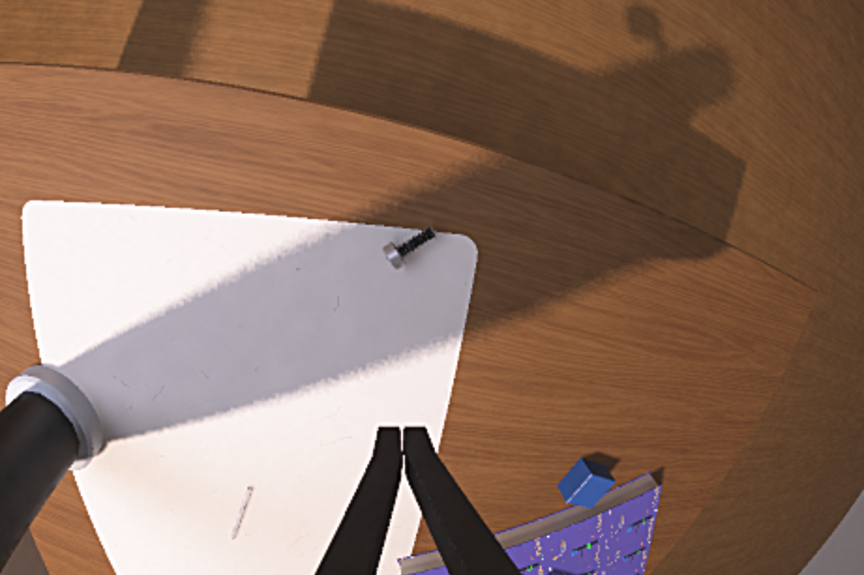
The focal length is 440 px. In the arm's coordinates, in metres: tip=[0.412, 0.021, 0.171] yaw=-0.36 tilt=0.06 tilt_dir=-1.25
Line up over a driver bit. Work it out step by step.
Driver bit: at (240, 512)
Going straight down, the gripper lands at: (383, 317)
Gap right in the image: about -0.112 m
Gap up in the image: about -0.169 m
Image right, in the arm's axes = (cos(yaw), sin(yaw)) = (cos(-0.36), sin(-0.36)) = (0.936, -0.352)
Image up, in the arm's axes = (-sin(yaw), cos(yaw)) = (0.352, 0.936)
Move = gap right * image right + gap up * image up = -0.112 * (0.936, -0.352) + (-0.169) * (0.352, 0.936) = (-0.164, -0.119) m
New position = tip + move = (0.412, 0.021) + (-0.164, -0.119) = (0.248, -0.098) m
Length of the move = sqrt((-0.164)^2 + (-0.119)^2) = 0.203 m
Lined up already (within 0.02 m)? 0.203 >= 0.02, so no
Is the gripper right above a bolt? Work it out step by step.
Bolt: at (405, 246)
Going straight down, the gripper lands at: (383, 317)
Gap right in the image: about 0.010 m
Gap up in the image: about 0.047 m
Image right, in the arm's axes = (cos(yaw), sin(yaw)) = (cos(-0.36), sin(-0.36)) = (0.936, -0.352)
Image up, in the arm's axes = (-sin(yaw), cos(yaw)) = (0.352, 0.936)
Move = gap right * image right + gap up * image up = 0.010 * (0.936, -0.352) + 0.047 * (0.352, 0.936) = (0.026, 0.040) m
New position = tip + move = (0.412, 0.021) + (0.026, 0.040) = (0.438, 0.061) m
Length of the move = sqrt(0.026^2 + 0.040^2) = 0.048 m
Lined up (within 0.02 m)? 0.048 >= 0.02, so no
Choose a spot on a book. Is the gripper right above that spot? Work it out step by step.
Book: at (551, 549)
Going straight down, the gripper lands at: (383, 317)
Gap right in the image: about 0.150 m
Gap up in the image: about -0.220 m
Image right, in the arm's axes = (cos(yaw), sin(yaw)) = (cos(-0.36), sin(-0.36)) = (0.936, -0.352)
Image up, in the arm's axes = (-sin(yaw), cos(yaw)) = (0.352, 0.936)
Move = gap right * image right + gap up * image up = 0.150 * (0.936, -0.352) + (-0.220) * (0.352, 0.936) = (0.063, -0.259) m
New position = tip + move = (0.412, 0.021) + (0.063, -0.259) = (0.475, -0.238) m
Length of the move = sqrt(0.063^2 + (-0.259)^2) = 0.267 m
Lined up (within 0.02 m)? 0.267 >= 0.02, so no
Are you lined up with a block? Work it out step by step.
Block: at (585, 484)
Going straight down, the gripper lands at: (383, 317)
Gap right in the image: about 0.157 m
Gap up in the image: about -0.136 m
Image right, in the arm's axes = (cos(yaw), sin(yaw)) = (cos(-0.36), sin(-0.36)) = (0.936, -0.352)
Image up, in the arm's axes = (-sin(yaw), cos(yaw)) = (0.352, 0.936)
Move = gap right * image right + gap up * image up = 0.157 * (0.936, -0.352) + (-0.136) * (0.352, 0.936) = (0.099, -0.183) m
New position = tip + move = (0.412, 0.021) + (0.099, -0.183) = (0.511, -0.162) m
Length of the move = sqrt(0.099^2 + (-0.183)^2) = 0.208 m
Lined up (within 0.02 m)? 0.208 >= 0.02, so no
